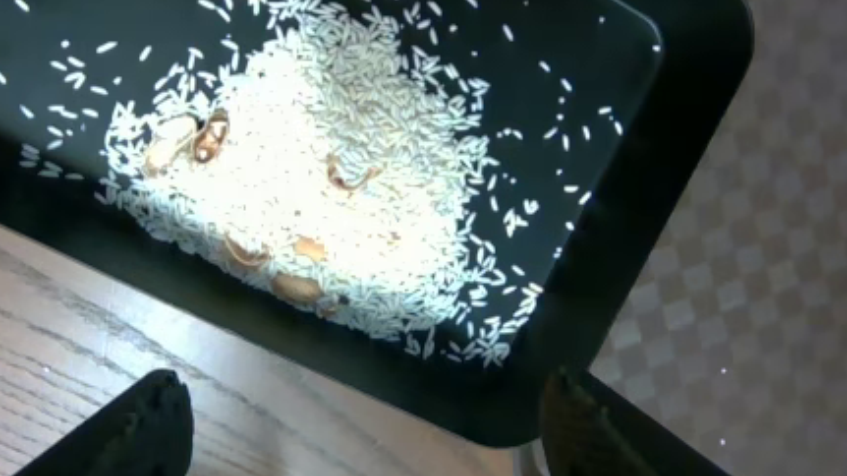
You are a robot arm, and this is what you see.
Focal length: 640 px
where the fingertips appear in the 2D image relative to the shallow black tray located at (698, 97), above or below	below
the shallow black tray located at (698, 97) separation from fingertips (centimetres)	20
